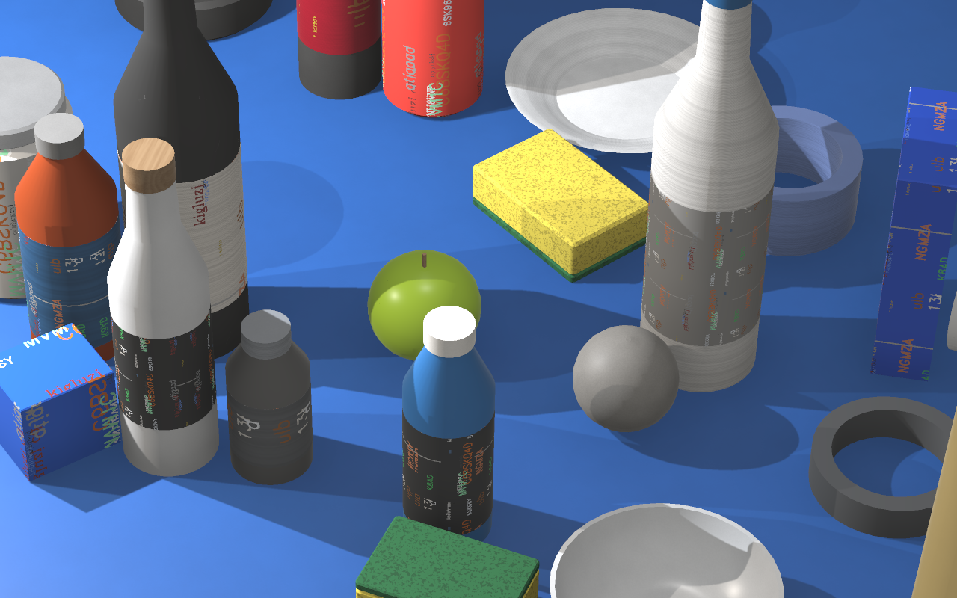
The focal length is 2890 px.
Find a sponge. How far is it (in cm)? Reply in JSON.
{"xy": [561, 205], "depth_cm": 192.9}
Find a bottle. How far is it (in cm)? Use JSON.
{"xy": [269, 401], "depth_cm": 173.1}
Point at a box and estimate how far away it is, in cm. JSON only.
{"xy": [56, 402], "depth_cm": 174.9}
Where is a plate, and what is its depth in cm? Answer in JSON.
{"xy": [601, 75], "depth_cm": 208.7}
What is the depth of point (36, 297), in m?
1.825
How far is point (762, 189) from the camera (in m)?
1.750
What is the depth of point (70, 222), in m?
1.775
